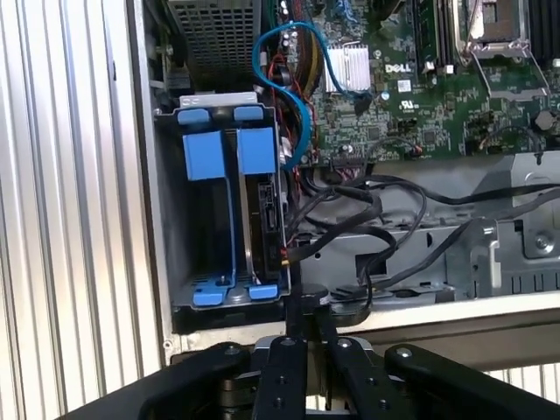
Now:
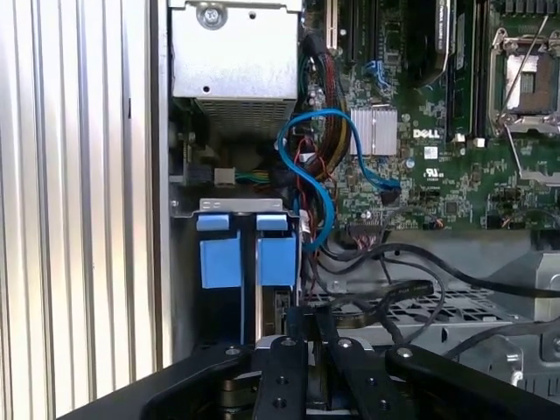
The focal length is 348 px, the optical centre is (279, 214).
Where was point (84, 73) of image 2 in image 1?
[69, 38]
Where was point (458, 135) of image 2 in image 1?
[427, 63]
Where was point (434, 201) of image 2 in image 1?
[412, 132]
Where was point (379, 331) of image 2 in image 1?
[366, 239]
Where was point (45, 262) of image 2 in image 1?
[43, 220]
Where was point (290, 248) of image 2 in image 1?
[267, 136]
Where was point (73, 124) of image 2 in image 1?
[63, 87]
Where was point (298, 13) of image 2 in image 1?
out of view
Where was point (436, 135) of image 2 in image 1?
[407, 68]
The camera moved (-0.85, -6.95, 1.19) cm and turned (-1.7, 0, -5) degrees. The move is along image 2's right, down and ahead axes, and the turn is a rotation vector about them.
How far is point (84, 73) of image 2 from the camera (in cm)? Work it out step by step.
Match in image 1: (69, 38)
Lens distortion: small
Without the rotation = (69, 38) rotated by (1.7, 0, 5) degrees = (82, 7)
Shift in y = 7 - 73 = -66 px
Pixels from centre = 7 - 214 = -207 px
Depth = (focal length * move down - pixels from centre * move ahead) / shift = (348 * (-6.95) - (-207) * 1.19) / (-66) = (-2418.6 - (-246.33)) / (-66) = -2172.27 / (-66) = 32.9 cm
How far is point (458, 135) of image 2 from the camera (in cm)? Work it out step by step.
Match in image 1: (427, 63)
Lens distortion: small
Without the rotation = (427, 63) rotated by (1.7, 0, 5) degrees = (442, 64)
Shift in y = 64 - 135 = -71 px
Pixels from centre = 64 - 214 = -150 px
Depth = (focal length * move down - pixels from centre * move ahead) / shift = (348 * (-6.95) - (-150) * 1.19) / (-71) = (-2418.6 - (-178.5)) / (-71) = -2240.1 / (-71) = 31.6 cm
